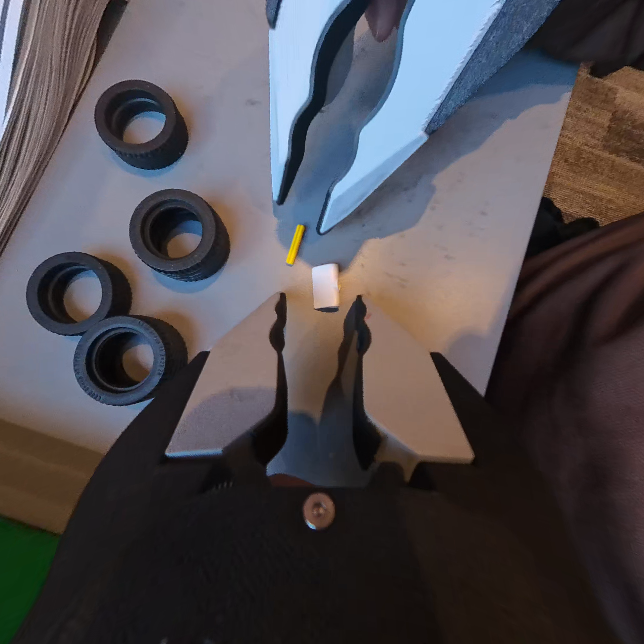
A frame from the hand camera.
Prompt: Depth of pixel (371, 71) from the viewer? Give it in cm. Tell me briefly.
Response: Looking through the camera, pixel (371, 71) is about 16.7 centimeters away.

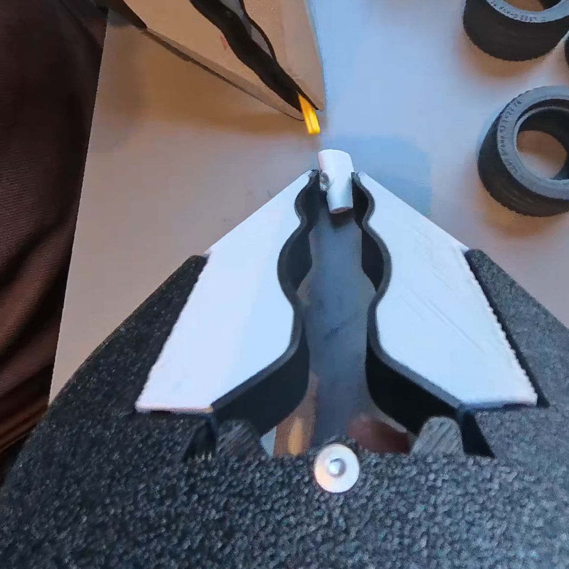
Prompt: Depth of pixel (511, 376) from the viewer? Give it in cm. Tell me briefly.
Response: Looking through the camera, pixel (511, 376) is about 6.7 centimeters away.

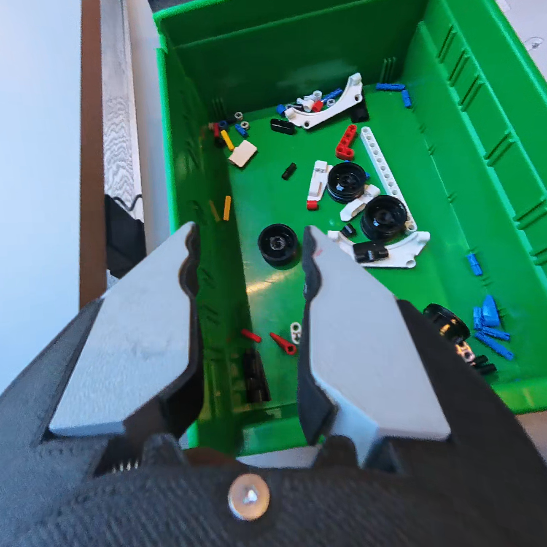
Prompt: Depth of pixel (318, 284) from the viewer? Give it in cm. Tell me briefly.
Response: Looking through the camera, pixel (318, 284) is about 10.1 centimeters away.

